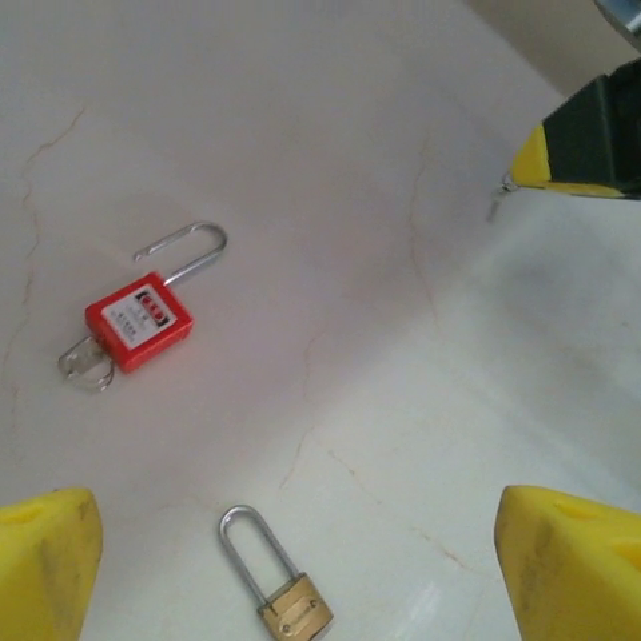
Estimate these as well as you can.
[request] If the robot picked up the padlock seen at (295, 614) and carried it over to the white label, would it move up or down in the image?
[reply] Up
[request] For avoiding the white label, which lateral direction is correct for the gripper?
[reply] Right
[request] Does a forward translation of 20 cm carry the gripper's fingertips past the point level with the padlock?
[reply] Yes
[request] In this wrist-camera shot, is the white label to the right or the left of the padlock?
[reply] Left
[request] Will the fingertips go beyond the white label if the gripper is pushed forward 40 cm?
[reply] Yes
